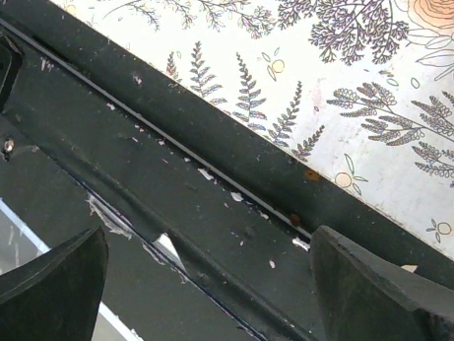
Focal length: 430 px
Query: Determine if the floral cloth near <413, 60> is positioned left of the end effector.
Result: no
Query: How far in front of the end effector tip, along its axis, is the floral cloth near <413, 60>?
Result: 0.096 meters
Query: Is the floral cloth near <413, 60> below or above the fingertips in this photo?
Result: above
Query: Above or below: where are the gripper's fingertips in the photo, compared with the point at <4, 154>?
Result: below
